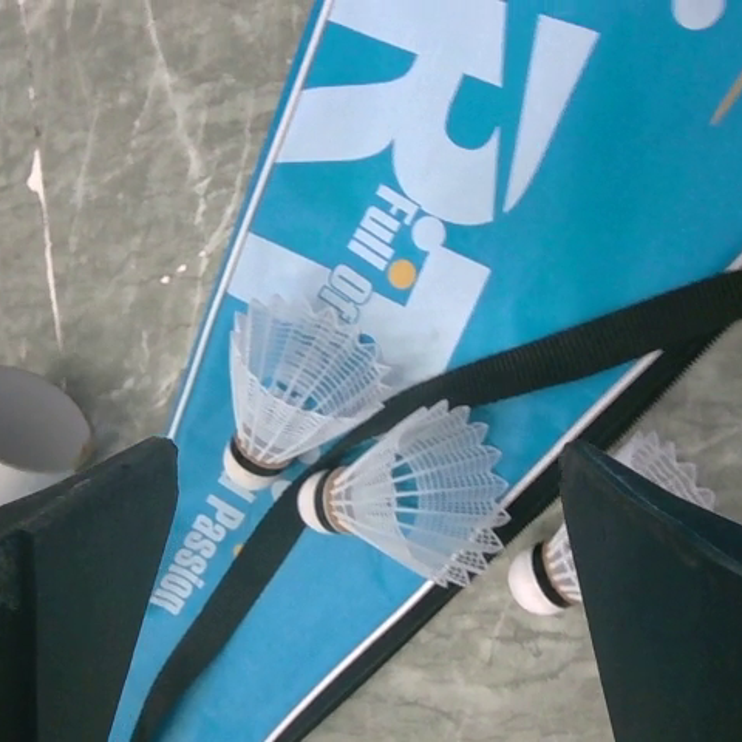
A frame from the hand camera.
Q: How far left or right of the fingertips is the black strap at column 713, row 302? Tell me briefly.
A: 11.4 centimeters right, approximately.
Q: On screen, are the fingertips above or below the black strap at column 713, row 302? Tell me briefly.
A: The fingertips appear below the black strap at column 713, row 302 in the picture.
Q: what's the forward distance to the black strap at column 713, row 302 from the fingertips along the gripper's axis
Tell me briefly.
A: Around 8.1 centimeters forward.
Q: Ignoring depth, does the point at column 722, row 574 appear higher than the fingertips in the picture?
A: No.
